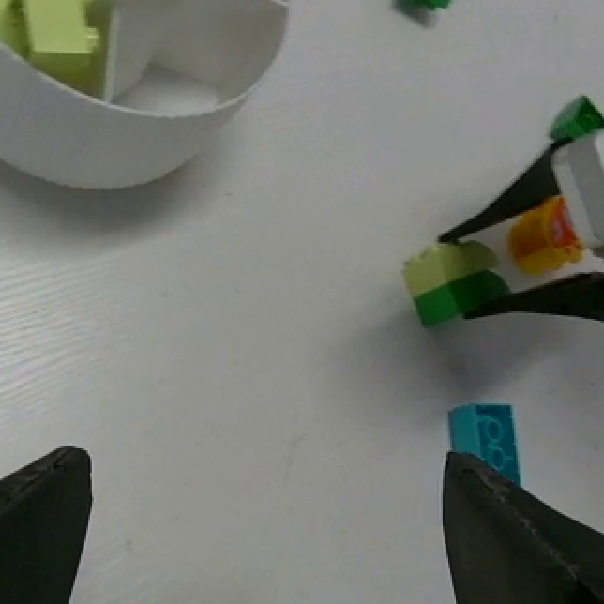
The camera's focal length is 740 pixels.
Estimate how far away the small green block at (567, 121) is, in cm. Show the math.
True size ≈ 3.7 cm
Endpoints: (551, 128), (597, 111)
Apparent size = √((597 − 551)² + (128 − 111)²) = 49 px
Depth = focal length × true size / apparent size = 740 × 3.7 / 49 = 55.9 cm
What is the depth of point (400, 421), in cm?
42.1
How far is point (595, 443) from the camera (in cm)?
50.3
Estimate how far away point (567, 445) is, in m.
0.488
